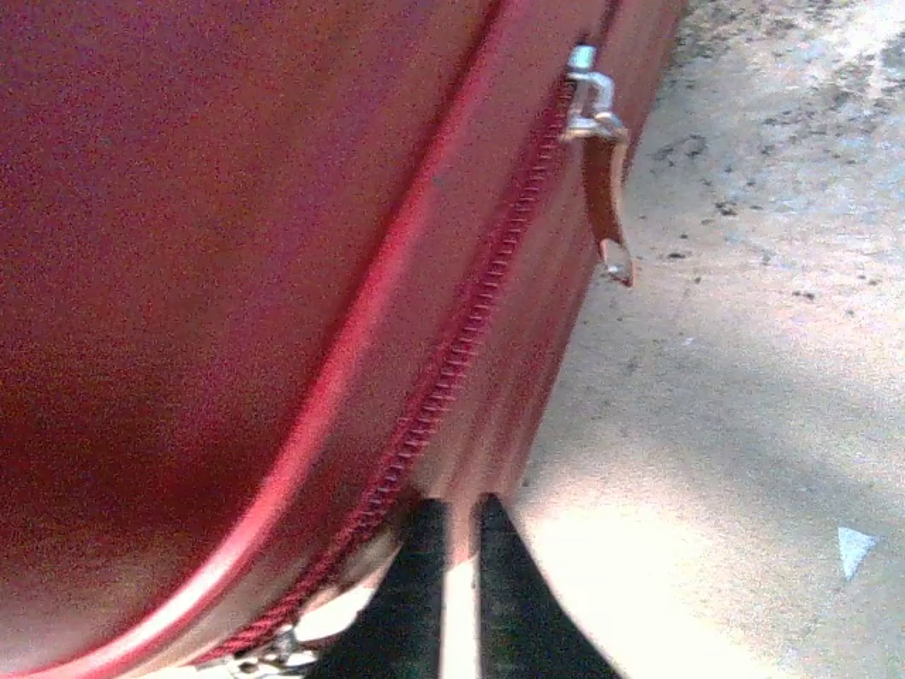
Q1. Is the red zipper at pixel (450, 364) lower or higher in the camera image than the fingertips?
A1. higher

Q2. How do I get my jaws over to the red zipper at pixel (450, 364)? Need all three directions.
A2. 0.2 centimeters left, 3.0 centimeters up, 0.4 centimeters forward

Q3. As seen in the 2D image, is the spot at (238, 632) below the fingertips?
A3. yes

